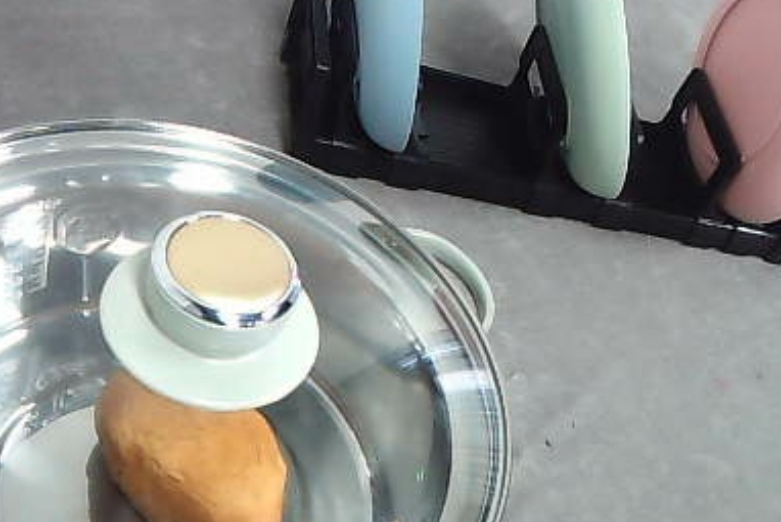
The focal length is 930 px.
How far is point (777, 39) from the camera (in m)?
0.624
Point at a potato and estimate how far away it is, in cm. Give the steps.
Position in the image: (201, 471)
Opposite edges: (101, 450), (283, 503)
Span in the image = sqrt((283 - 101)^2 + (503 - 450)^2) = 190 px
True span: about 7.6 cm
Depth = focal length * true span / span in the image = 930 * 7.6 / 190 = 37.2 cm
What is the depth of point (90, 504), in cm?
40.3
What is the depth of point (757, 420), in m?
0.632
